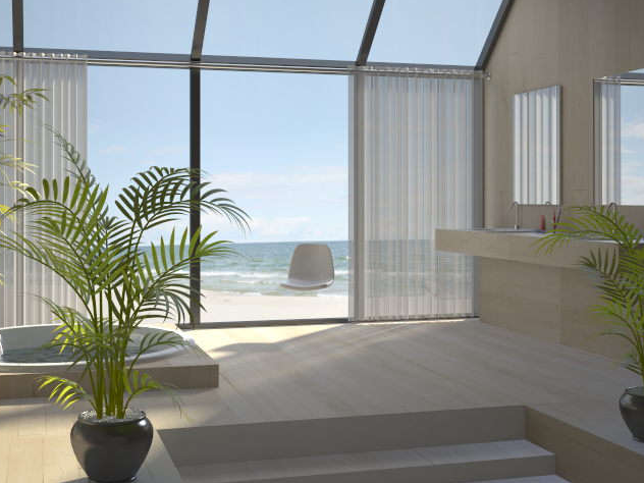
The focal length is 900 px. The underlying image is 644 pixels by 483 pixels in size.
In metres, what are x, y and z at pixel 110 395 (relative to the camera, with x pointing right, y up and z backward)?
(-0.78, -0.57, -3.32)

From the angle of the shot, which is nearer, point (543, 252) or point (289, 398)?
point (289, 398)

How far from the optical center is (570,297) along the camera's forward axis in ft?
20.9

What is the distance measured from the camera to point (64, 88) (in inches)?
260

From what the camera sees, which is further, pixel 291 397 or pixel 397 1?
pixel 397 1

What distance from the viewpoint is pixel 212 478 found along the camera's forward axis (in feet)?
12.8

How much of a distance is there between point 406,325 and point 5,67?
3.68 metres

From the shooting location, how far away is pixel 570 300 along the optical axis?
6359mm

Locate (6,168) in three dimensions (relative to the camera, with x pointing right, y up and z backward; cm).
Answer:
(-232, 53, -651)

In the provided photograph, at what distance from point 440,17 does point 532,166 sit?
36.8 feet

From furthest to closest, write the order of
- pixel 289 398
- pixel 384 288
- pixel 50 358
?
pixel 384 288 → pixel 50 358 → pixel 289 398

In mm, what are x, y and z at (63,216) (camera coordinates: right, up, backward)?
(-843, 81, -2908)

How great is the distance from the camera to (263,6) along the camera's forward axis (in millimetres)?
17323

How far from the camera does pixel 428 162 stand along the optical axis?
296 inches

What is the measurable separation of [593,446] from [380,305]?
11.5ft

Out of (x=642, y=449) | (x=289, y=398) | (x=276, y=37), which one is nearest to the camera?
(x=642, y=449)

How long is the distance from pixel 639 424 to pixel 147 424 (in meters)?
2.03

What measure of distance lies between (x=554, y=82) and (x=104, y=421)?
15.3ft

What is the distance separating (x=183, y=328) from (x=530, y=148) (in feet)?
9.93

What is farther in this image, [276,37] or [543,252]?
[276,37]

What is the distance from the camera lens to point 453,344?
21.0 feet

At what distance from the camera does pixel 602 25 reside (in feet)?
20.1

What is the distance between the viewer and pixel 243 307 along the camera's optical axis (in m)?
17.6
